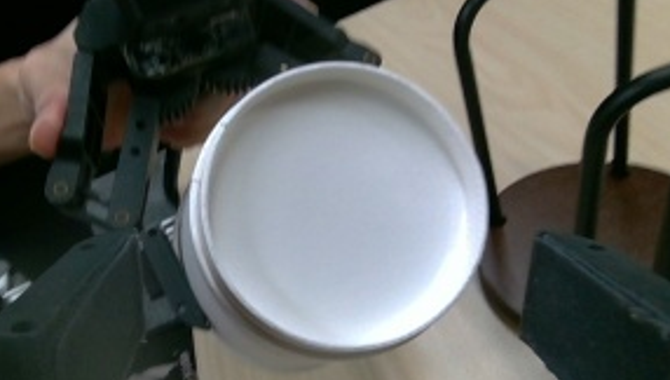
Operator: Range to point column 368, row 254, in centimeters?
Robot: 10.8
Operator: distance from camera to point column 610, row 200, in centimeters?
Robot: 25.7
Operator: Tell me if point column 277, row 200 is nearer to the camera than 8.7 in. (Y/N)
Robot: Y
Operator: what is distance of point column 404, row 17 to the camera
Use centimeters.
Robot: 48.3
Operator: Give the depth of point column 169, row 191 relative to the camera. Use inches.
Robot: 7.5
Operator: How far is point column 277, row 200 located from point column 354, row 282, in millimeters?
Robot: 23
